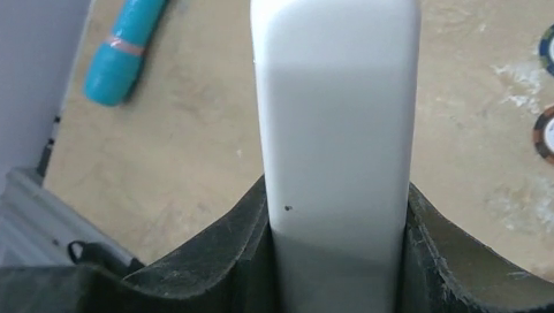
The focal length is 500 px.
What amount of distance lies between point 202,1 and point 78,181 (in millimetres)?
256

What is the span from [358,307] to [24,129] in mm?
659

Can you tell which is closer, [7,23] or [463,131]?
[463,131]

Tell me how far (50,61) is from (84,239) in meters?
0.24

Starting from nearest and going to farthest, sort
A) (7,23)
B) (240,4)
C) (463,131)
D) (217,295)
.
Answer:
(217,295)
(463,131)
(240,4)
(7,23)

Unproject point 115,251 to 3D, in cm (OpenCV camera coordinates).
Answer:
(-16.3, 9.7, 54.6)

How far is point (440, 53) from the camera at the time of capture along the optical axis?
0.34m

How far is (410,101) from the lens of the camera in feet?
0.27

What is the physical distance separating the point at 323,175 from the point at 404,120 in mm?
18

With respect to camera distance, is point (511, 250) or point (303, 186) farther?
point (511, 250)

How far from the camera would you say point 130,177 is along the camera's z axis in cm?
54.2

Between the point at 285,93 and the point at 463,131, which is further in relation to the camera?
the point at 463,131

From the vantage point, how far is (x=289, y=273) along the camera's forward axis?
0.340ft

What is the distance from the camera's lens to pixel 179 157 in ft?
1.63

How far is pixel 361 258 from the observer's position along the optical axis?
0.327 ft

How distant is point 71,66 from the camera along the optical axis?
26.74 inches

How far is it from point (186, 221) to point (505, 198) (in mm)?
293

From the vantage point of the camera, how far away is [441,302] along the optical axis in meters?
0.07

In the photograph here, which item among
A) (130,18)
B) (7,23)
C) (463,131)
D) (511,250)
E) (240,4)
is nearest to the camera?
(511,250)

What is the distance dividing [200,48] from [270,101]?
0.42 metres

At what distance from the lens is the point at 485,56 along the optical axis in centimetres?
31.6

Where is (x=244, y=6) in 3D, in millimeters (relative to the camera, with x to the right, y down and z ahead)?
(-28, -137, 455)

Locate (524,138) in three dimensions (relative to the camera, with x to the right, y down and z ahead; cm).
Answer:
(15.6, -1.1, 29.8)
